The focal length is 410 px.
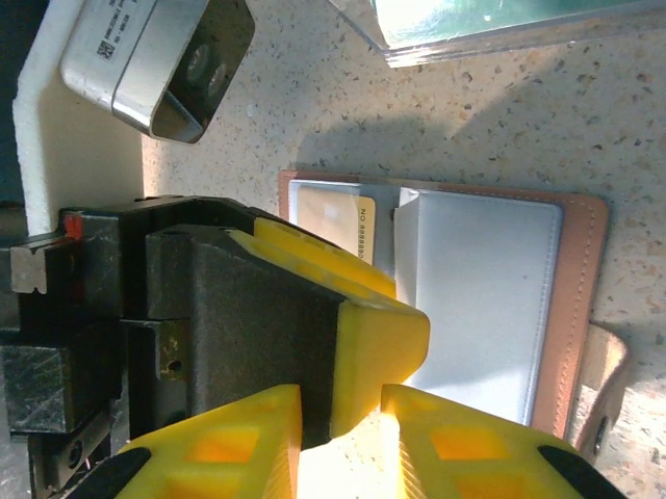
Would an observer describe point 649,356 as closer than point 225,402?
No

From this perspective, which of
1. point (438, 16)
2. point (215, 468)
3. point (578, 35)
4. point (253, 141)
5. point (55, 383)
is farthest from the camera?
point (253, 141)

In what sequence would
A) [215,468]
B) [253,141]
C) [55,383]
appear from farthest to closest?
[253,141]
[55,383]
[215,468]

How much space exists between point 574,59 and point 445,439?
0.119m

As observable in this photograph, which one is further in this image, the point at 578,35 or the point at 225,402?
the point at 578,35

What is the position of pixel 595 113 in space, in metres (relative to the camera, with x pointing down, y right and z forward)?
(-0.042, 0.079, 0.121)

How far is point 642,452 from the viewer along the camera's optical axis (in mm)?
127

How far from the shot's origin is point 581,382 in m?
0.136

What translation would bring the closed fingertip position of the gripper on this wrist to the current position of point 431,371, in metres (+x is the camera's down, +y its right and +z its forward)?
(0.015, 0.039, 0.078)

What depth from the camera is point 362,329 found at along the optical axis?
3.64 inches

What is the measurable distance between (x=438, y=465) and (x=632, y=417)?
0.350ft

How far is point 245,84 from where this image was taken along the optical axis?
0.813ft

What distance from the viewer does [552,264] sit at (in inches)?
5.36

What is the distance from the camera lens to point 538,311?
141 millimetres

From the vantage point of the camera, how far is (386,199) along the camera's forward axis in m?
0.178

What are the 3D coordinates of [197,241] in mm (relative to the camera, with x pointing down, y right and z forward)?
(-3, -30, 90)

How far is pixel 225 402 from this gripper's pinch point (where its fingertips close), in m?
0.027

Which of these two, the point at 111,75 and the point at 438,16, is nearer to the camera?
the point at 111,75

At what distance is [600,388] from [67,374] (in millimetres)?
151

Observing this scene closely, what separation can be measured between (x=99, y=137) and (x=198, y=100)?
0.030 metres

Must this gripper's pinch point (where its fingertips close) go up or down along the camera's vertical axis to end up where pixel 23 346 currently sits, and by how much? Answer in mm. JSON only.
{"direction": "up", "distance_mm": 17}

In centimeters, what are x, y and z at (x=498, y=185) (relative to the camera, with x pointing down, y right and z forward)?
(-2.5, 5.9, 14.6)

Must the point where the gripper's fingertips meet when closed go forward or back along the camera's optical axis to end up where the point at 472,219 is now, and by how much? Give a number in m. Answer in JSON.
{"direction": "forward", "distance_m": 0.053}

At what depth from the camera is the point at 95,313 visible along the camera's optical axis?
0.300ft

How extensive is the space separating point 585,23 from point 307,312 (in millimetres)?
118

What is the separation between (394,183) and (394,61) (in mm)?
50

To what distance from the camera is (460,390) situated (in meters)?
0.163
